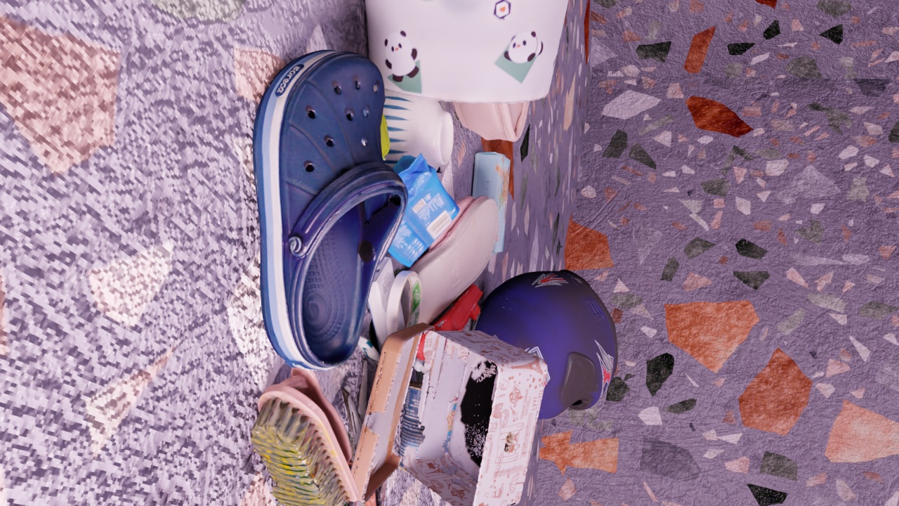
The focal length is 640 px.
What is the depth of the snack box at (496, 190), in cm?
114.0
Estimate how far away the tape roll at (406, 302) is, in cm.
73.4
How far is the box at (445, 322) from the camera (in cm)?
89.5
